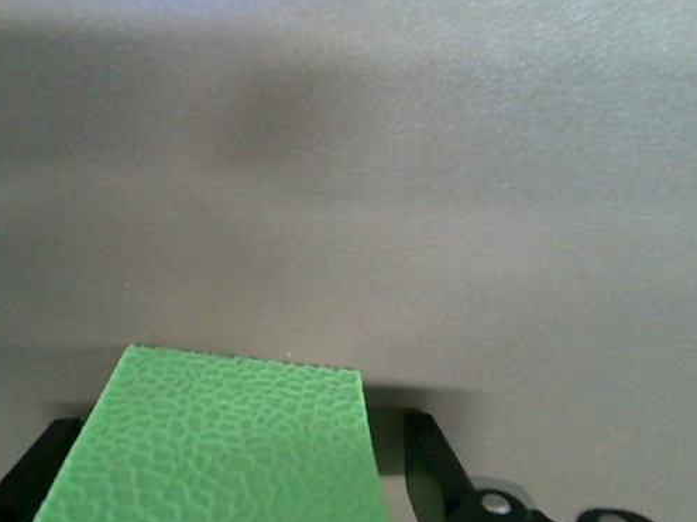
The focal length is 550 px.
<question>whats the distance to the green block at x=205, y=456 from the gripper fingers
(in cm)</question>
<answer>Approximately 5.3 cm.</answer>
